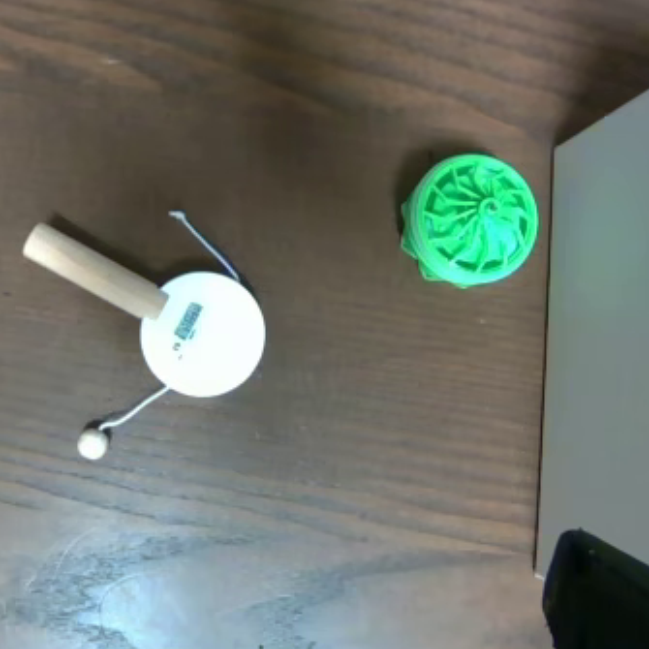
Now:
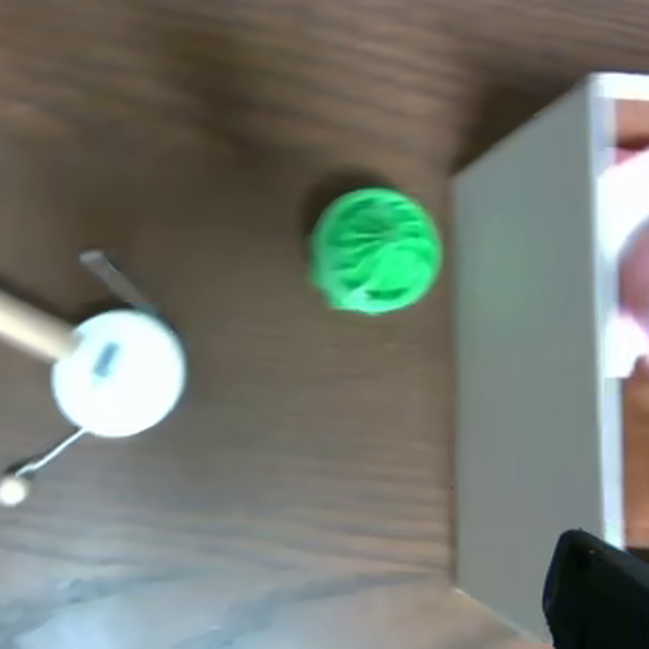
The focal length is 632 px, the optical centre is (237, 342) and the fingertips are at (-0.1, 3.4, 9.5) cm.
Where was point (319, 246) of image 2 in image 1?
[414, 213]
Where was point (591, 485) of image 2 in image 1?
out of view
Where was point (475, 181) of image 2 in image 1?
[584, 150]
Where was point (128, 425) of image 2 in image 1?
[210, 387]
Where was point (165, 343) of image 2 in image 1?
[249, 307]
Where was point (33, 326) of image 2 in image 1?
[119, 284]
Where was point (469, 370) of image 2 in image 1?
[564, 351]
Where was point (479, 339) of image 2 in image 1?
[578, 319]
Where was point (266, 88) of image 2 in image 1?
[357, 46]
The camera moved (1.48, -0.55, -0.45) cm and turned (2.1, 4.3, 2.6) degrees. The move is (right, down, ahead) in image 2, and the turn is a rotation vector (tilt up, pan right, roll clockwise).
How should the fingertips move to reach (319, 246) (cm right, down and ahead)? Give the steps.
In image 1: (414, 213)
Lens distortion: small
Without the rotation = (414, 213) rotated by (-2.1, -4.3, -2.6) degrees = (357, 232)
Parallax in x = 357 - 319 = 38 px
Pixels from centre = 357 - 237 = 120 px
Depth = (focal length · move right - pixels from centre · move ahead) / parallax = (632 · 1.48 - 120 · (-0.45)) / 38 = (935.36 - (-54)) / 38 = 989.36 / 38 = 26.0 cm
Right of the camera = (x - centre x) · depth / focal length = (319 - 237) · 26.0 / 632 = 3.4 cm
Down from the camera = (y - centre y) · depth / focal length = (246 - 342) · 26.0 / 632 = -3.9 cm
Offset = (right, down, depth) - fingertips = (3.4, -3.9, 26.0) - (-0.1, 3.4, 9.5) = (3.5, -7.3, 16.5) cm
Would closing now pinch that exact spot? no
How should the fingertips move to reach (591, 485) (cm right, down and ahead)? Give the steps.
In image 1: out of view, so can't triangulate
Estimated depth ≈ 18.8 cm
Right of the camera ≈ 10.7 cm
Down from the camera ≈ 4.3 cm
Offset = (right, down, depth) - fingertips = (10.7, 4.3, 18.8) - (-0.1, 3.4, 9.5) = (10.8, 0.9, 9.3) cm
Would closing now pinch that exact spot? no
